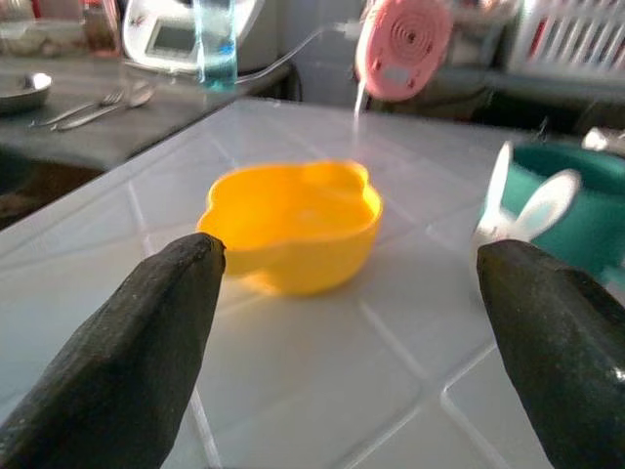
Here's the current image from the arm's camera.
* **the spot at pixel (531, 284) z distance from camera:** 7.7 cm
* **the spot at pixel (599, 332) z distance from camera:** 6.1 cm
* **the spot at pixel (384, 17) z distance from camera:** 54.5 cm
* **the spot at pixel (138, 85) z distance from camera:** 70.9 cm
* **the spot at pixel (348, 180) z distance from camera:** 29.9 cm
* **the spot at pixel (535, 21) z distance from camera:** 55.9 cm
